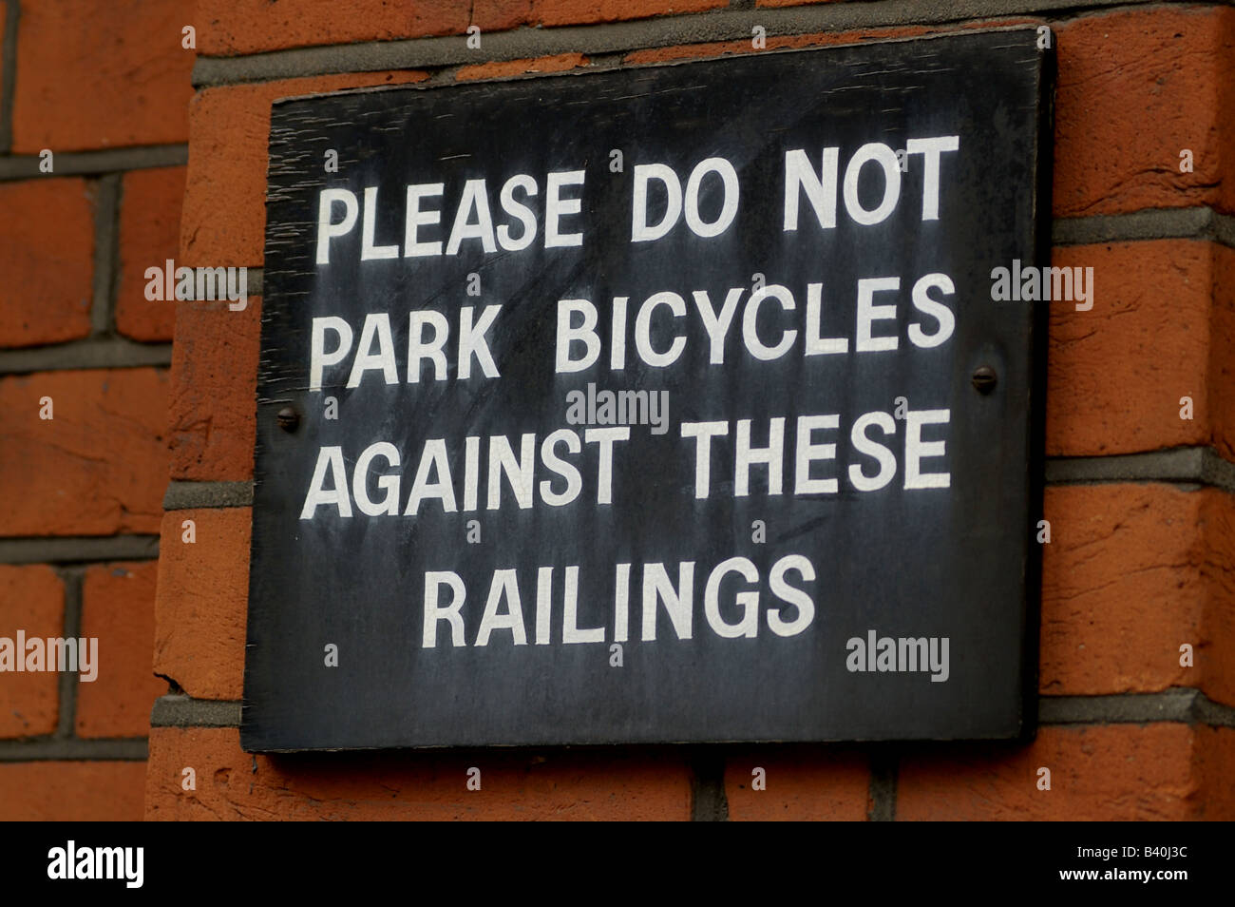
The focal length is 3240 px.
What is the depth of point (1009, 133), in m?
1.010
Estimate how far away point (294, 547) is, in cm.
107.5
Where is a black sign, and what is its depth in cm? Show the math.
Position in the image: (655, 405)
Opposite edges: (255, 523), (1045, 257)
Apparent span = √((1045 − 255)² + (523 − 257)²) = 834 px
Actual span ≈ 26.6 cm
Depth = focal length × actual span / apparent span = 3240 × 26.6 / 834 = 103.3 cm
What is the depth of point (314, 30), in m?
1.125
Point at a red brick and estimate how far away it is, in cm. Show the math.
Position in the image: (406, 783)
Opposite edges: (149, 776), (687, 787)
Apparent span = √((687 − 149)² + (787 − 776)²) = 538 px
Actual span ≈ 17.5 cm
Depth = focal length × actual span / apparent span = 3240 × 17.5 / 538 = 105.4 cm
